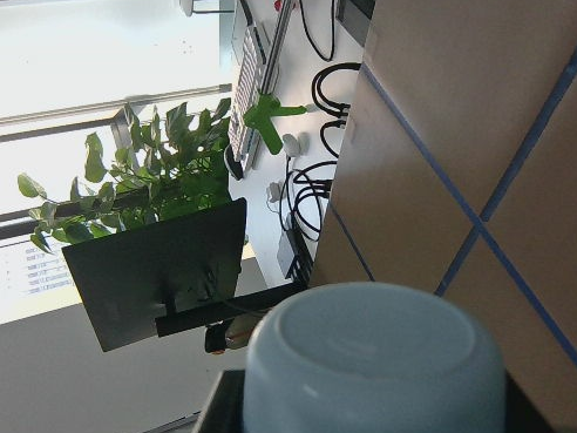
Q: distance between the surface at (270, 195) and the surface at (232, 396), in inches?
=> 44.7 in
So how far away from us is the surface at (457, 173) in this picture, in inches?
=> 19.2 in
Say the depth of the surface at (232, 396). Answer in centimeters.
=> 13.7 cm
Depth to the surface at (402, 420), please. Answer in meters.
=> 0.099 m
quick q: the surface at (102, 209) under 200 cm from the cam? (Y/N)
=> N
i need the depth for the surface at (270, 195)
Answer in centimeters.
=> 126.8 cm
